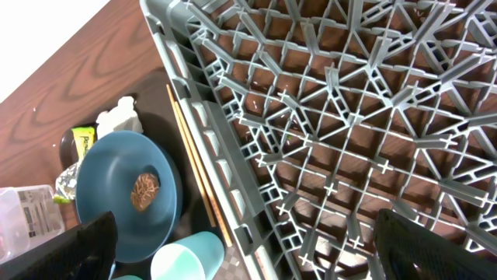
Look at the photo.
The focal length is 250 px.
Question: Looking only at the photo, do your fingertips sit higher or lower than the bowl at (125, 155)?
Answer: lower

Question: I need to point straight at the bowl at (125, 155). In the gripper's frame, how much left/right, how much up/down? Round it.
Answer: left 21 centimeters, then down 14 centimeters

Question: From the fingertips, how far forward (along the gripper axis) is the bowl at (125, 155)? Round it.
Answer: around 31 centimeters

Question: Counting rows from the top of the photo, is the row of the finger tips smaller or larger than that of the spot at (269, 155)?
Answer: larger

